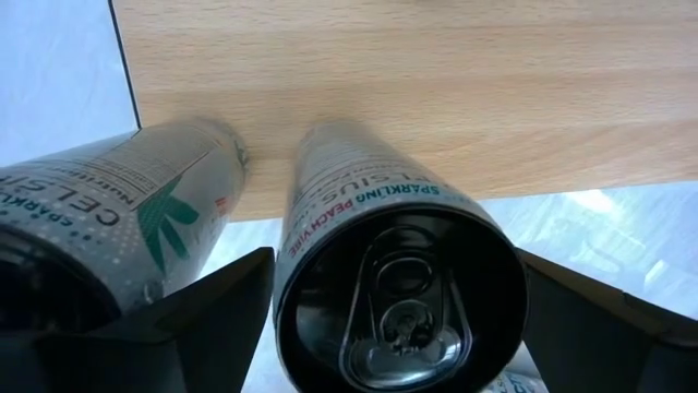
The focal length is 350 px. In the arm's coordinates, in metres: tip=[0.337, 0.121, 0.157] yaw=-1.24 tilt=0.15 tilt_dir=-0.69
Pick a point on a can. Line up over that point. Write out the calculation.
Can: pixel (400, 293)
Where the gripper would land: (384, 262)
Error right in the picture: about -0.002 m
Error up in the picture: about 0.004 m
Picture right, in the arm's axes = (cos(yaw), sin(yaw)) = (cos(-1.24), sin(-1.24)) = (0.325, -0.946)
Picture up, in the arm's axes = (-sin(yaw), cos(yaw)) = (0.946, 0.325)
Move = error right * picture right + error up * picture up = -0.002 * (0.325, -0.946) + 0.004 * (0.946, 0.325) = (0.003, 0.003) m
Target = tip + move = (0.337, 0.121) + (0.003, 0.003) = (0.340, 0.124) m
Length of the move = sqrt(0.003^2 + 0.003^2) = 0.004 m
Lined up before moving (within 0.02 m)? 0.004 < 0.02, so yes
